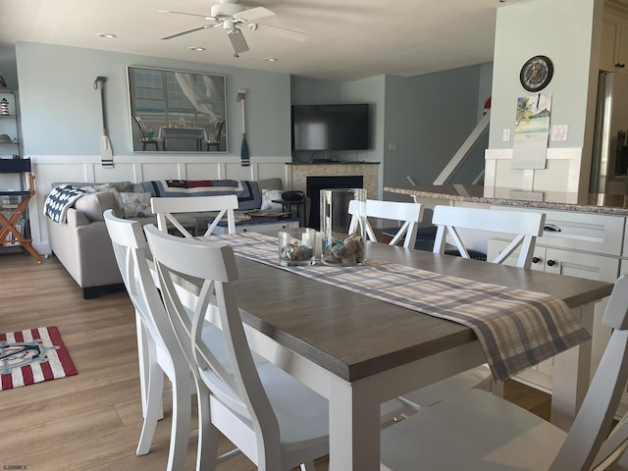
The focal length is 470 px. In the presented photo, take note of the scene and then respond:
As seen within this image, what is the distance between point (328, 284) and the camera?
1.30 meters

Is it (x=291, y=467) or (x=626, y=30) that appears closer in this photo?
(x=291, y=467)

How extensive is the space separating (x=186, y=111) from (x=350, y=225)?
5337 millimetres

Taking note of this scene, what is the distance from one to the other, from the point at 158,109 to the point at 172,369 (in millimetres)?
5302

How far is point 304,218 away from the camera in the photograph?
6625mm

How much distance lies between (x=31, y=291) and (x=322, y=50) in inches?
157

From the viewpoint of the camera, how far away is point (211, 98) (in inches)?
255

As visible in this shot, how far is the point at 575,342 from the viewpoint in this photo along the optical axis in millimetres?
1054

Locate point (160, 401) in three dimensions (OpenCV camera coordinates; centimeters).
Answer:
(-58, 63, 179)

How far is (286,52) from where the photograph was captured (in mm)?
5699

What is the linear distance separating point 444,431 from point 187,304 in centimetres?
80

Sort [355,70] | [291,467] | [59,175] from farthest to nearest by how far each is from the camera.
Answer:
[355,70] → [59,175] → [291,467]

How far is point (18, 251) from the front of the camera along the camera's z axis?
223 inches

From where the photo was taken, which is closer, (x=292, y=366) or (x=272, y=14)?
(x=292, y=366)

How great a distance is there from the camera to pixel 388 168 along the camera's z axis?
7367 millimetres

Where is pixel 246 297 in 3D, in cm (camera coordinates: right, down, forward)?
(-16, 15, 116)

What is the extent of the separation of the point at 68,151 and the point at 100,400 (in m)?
4.37

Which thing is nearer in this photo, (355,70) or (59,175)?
(59,175)

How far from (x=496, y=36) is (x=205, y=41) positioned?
3016mm

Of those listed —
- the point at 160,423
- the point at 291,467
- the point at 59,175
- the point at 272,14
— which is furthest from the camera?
the point at 59,175

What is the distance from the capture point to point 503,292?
3.87 feet

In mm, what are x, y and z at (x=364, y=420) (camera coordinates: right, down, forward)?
(88, 321, 823)

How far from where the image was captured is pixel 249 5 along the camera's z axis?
4.00 m
